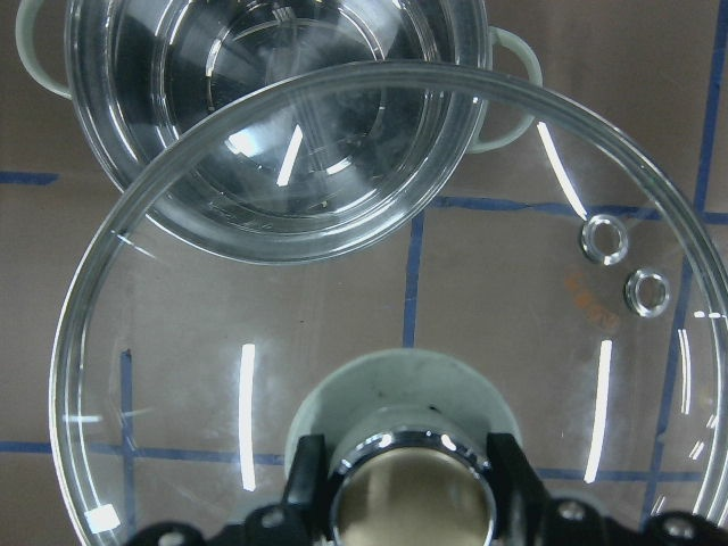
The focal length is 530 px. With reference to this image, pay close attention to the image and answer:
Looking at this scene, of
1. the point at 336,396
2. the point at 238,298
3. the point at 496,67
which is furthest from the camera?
the point at 238,298

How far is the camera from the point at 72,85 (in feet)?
0.98

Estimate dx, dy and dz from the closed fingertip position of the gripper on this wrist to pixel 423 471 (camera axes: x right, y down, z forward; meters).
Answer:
(0.002, -0.010, -0.033)

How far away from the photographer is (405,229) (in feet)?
1.47

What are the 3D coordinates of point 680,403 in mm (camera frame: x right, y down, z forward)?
(282, 117, 472)

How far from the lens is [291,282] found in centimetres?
45.4

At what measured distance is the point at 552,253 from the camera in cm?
45.2

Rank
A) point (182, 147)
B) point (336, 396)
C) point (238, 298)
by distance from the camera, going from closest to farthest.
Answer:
point (336, 396) < point (182, 147) < point (238, 298)

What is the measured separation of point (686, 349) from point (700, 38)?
0.26m

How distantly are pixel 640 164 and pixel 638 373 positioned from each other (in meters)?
0.35

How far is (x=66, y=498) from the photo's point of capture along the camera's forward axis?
0.608 ft

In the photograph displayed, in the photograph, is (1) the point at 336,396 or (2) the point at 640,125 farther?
(2) the point at 640,125

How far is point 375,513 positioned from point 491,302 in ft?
1.15

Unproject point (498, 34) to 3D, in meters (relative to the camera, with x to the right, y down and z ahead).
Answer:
(0.077, -0.140, 0.309)

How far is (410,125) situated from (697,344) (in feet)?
1.05

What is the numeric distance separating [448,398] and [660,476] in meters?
0.44

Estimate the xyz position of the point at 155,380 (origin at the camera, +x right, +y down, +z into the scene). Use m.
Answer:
(-0.185, 0.094, 0.463)

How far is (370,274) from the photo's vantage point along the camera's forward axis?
1.487 ft

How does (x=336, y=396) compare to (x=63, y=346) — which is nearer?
(x=336, y=396)

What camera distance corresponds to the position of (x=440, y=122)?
0.32m

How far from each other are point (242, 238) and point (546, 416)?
0.32 meters

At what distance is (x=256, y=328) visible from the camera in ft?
1.50

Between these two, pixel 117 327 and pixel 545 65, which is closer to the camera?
pixel 545 65

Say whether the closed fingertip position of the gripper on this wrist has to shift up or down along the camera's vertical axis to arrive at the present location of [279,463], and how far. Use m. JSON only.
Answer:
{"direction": "down", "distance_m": 0.112}

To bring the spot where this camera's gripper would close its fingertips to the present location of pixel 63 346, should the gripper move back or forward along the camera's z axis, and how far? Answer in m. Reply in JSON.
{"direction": "forward", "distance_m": 0.023}

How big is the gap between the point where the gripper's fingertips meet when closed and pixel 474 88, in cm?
12.3

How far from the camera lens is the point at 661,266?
0.45m
